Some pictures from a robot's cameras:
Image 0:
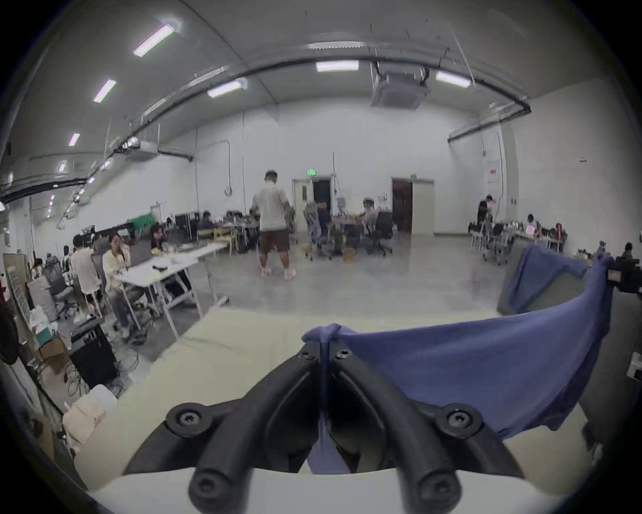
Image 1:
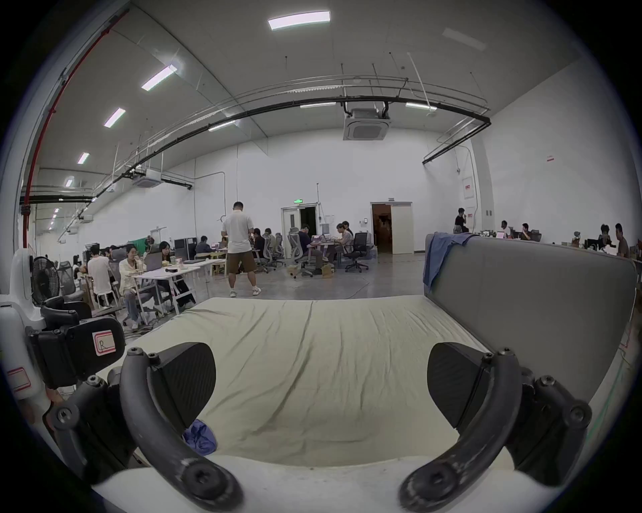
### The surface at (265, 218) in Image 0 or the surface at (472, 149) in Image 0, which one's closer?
the surface at (265, 218) in Image 0

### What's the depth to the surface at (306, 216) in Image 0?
about 3.84 m

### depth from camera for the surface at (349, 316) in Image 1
about 1.22 m

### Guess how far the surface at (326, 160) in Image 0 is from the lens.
about 6.19 m

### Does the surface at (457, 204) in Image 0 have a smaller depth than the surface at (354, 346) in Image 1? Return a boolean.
false

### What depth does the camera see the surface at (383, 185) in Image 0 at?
about 6.20 m

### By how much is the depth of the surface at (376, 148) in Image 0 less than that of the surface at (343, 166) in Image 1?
1.10 m

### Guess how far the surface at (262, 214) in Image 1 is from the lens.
about 7.48 m

